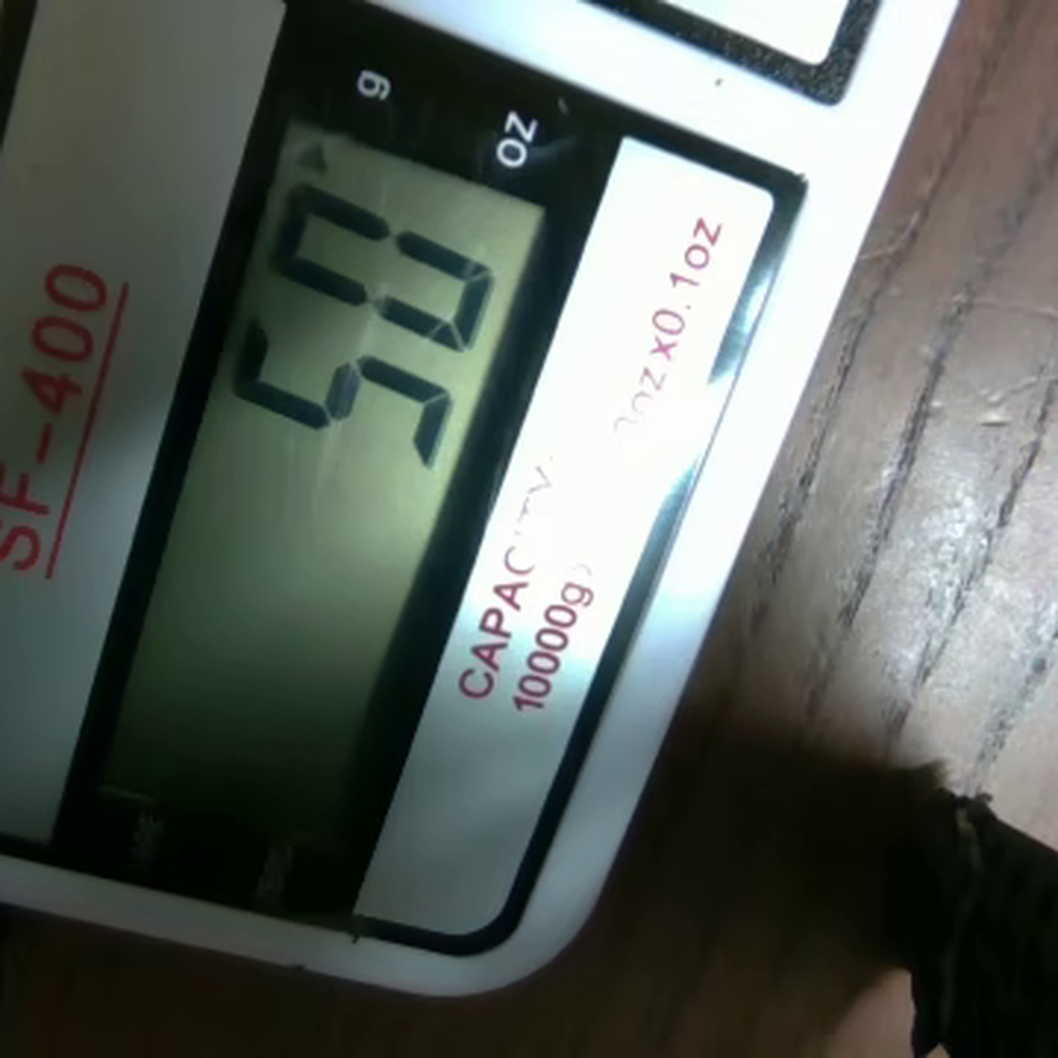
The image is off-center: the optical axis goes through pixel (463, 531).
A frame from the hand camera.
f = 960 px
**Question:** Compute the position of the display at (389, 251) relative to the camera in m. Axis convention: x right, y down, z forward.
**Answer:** -0.005, -0.021, 0.070

